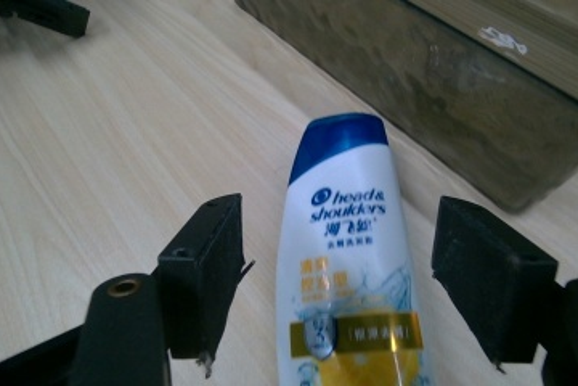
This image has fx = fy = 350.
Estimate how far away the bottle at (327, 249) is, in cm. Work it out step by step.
Physical size ~ 5.6 cm
Edges: (278, 249), (408, 249)
Apparent size = 408 - 278 = 130 px
Depth = focal length * physical size / apparent size = 350 * 5.6 / 130 = 15.1 cm
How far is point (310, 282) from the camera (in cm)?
14.0
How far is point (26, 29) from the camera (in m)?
0.28
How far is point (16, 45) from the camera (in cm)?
27.5
